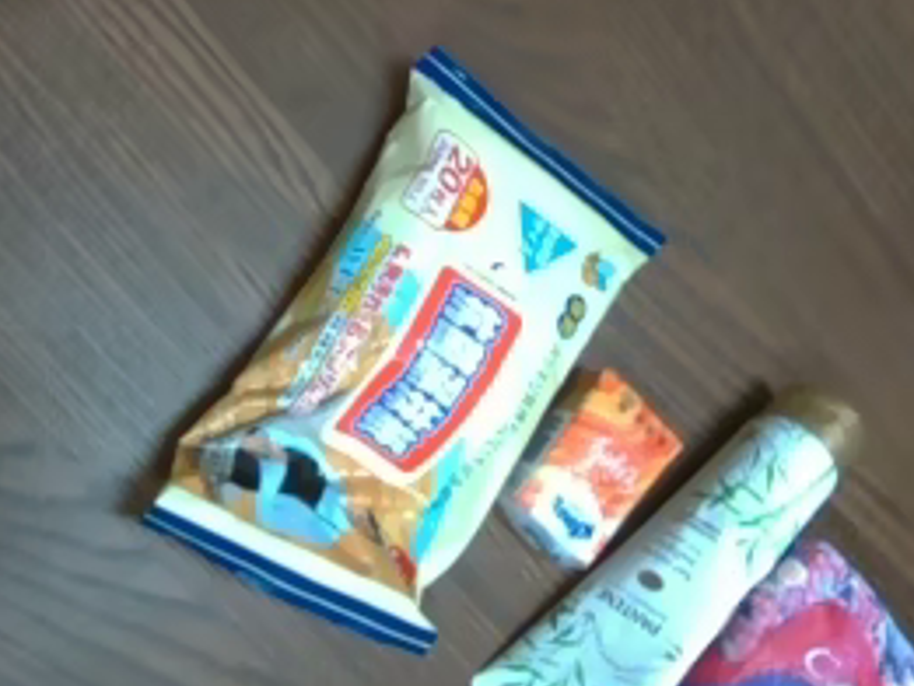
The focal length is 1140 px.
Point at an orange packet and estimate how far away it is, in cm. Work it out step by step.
Location: (604, 449)
Edges: (529, 542), (639, 401)
Size in pixels = sqrt((639 - 529)**2 + (542 - 401)**2) = 179 px
Real size ~ 7.9 cm
Distance from the camera = focal length * real size / size in pixels = 1140 * 7.9 / 179 = 50.3 cm
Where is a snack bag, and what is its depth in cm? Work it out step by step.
Location: (348, 460)
Edges: (277, 593), (537, 137)
Size in pixels = sqrt((537 - 277)**2 + (593 - 137)**2) = 525 px
Real size ~ 21.7 cm
Distance from the camera = focal length * real size / size in pixels = 1140 * 21.7 / 525 = 47.1 cm
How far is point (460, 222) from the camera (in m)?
0.46
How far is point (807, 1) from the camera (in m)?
0.56
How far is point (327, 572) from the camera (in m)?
0.45
